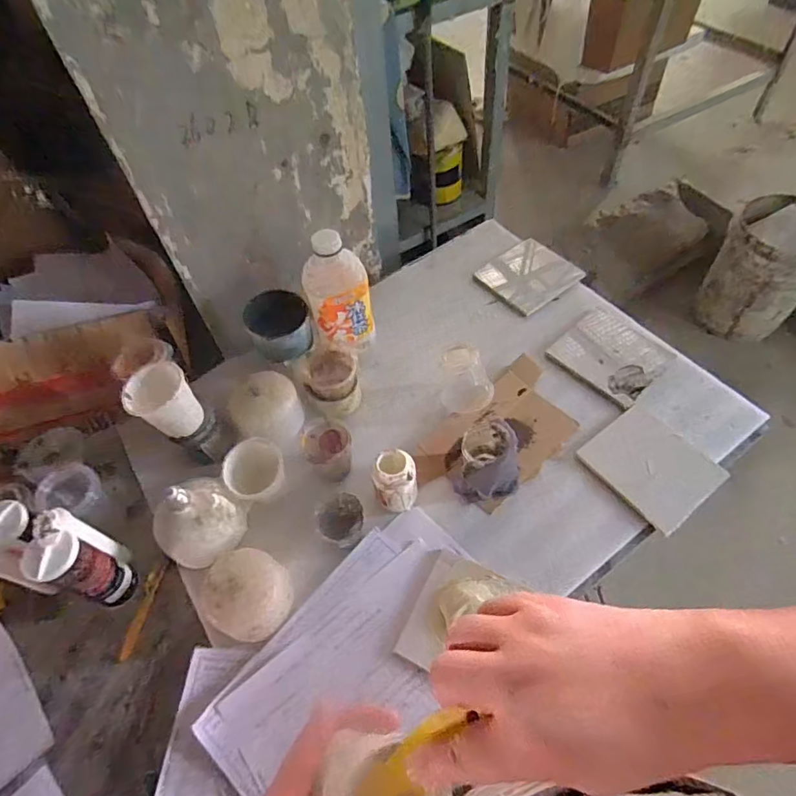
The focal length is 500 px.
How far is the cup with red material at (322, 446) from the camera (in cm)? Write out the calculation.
Edges: (326, 419), (326, 480)
Actual size ≈ 8.4 cm
Size in the image = 480 − 419 = 61 px
Depth = focal length × actual size ÷ size in the image = 500 × 8.4 ÷ 61 = 68.9 cm
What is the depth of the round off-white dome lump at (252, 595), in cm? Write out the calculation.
Edges: (197, 597), (294, 596)
Actual size ≈ 11.6 cm
Size in the image = √((294 − 197)² + (597 − 596)²) = 97 px
Depth = focal length × actual size ÷ size in the image = 500 × 11.6 ÷ 97 = 59.8 cm
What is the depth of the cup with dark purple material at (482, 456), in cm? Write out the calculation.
Edges: (482, 421), (482, 504)
Actual size ≈ 11.2 cm
Size in the image = 504 − 421 = 83 px
Depth = focal length × actual size ÷ size in the image = 500 × 11.2 ÷ 83 = 67.5 cm
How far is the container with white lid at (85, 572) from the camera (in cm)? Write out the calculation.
Edges: (24, 548), (136, 585)
Actual size ≈ 13.9 cm
Size in the image = √((136 − 24)² + (585 − 548)²) = 118 px
Depth = focal length × actual size ÷ size in the image = 500 × 13.9 ÷ 118 = 58.9 cm
